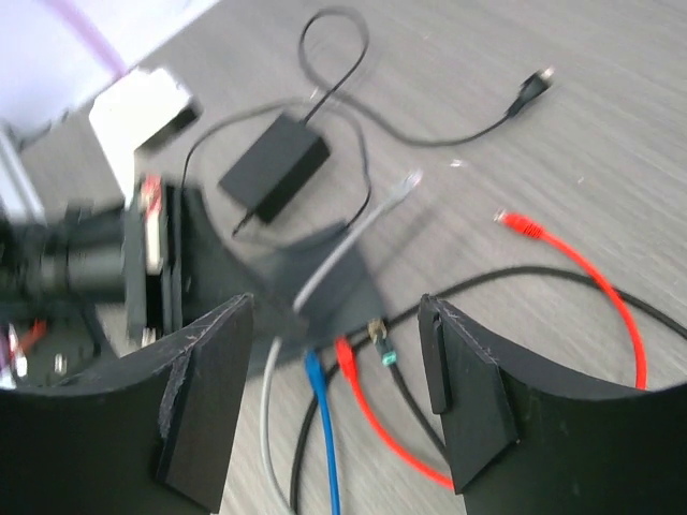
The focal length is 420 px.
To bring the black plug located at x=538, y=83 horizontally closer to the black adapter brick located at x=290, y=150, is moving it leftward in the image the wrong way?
no
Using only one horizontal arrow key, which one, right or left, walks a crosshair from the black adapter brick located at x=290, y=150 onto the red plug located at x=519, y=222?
right
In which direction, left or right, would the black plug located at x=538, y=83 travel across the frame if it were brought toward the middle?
left
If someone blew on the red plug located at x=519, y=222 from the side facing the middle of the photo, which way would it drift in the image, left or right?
right
